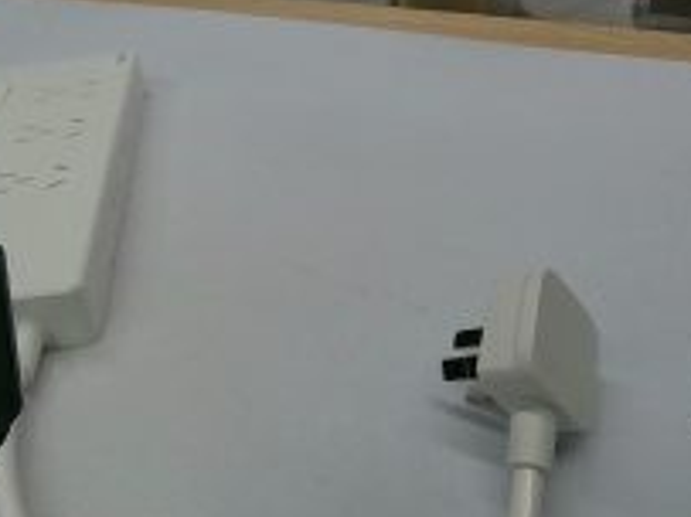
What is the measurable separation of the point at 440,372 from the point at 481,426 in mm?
23

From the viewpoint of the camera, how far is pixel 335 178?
1.074ft

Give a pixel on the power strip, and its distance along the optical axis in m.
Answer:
[18, 181], 0.293 m

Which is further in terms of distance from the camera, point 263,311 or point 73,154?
point 73,154

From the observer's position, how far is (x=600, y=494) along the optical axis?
196mm

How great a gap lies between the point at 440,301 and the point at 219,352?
0.254 ft

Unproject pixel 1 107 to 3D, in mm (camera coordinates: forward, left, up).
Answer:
(353, 171, 75)

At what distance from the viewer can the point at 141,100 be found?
393 mm

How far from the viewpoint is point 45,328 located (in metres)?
0.242

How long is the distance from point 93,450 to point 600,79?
30.9 centimetres

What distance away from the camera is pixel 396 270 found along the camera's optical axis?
27.2cm

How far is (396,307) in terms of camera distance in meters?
0.257

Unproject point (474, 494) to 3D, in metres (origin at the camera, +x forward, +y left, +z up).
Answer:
(0.197, -0.033, -0.061)

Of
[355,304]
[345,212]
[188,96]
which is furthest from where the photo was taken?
[188,96]

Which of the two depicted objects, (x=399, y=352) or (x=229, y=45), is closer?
(x=399, y=352)

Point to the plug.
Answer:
(536,345)

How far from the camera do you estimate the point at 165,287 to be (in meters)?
0.272

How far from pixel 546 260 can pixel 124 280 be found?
6.16 inches

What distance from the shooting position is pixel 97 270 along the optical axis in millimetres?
255
